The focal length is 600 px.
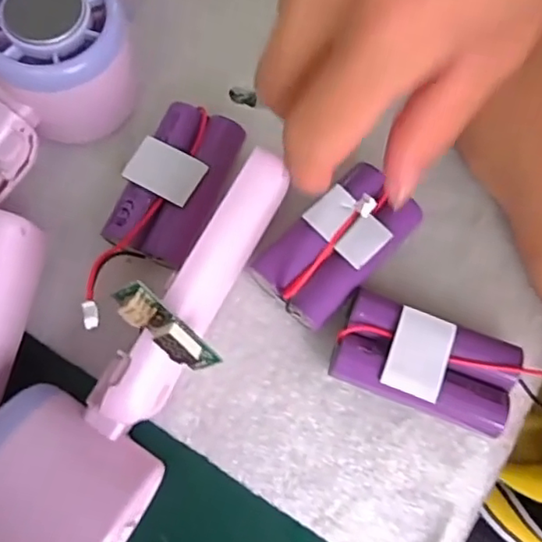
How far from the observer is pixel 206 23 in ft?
0.91

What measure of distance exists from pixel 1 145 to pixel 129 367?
10.2cm

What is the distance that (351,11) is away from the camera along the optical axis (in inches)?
5.52

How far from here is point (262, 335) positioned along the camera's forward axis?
9.56 inches

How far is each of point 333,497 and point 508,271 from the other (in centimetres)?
11.5

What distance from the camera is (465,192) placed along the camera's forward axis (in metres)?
0.26

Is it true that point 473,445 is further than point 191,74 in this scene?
No

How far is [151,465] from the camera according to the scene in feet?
0.73

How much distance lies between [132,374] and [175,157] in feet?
0.30

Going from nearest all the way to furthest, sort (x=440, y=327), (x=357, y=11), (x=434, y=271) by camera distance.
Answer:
(x=357, y=11), (x=440, y=327), (x=434, y=271)

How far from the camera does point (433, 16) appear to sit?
0.14 metres

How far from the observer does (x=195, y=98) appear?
0.27m

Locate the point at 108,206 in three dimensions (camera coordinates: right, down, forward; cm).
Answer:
(-7.0, -2.8, 25.8)

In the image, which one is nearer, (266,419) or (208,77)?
(266,419)

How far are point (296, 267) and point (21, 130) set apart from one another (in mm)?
120

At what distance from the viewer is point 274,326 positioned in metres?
0.24

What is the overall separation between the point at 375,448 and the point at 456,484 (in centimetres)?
3.3

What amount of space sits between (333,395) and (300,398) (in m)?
0.01

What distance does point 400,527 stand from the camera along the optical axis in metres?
0.23

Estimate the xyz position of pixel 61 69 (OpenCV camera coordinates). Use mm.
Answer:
(-77, -74, 216)

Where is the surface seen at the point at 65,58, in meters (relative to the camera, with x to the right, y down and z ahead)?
(-0.076, -0.079, 0.218)

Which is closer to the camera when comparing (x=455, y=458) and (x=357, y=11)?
(x=357, y=11)

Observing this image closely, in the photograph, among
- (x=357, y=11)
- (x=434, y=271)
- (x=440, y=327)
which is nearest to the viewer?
(x=357, y=11)
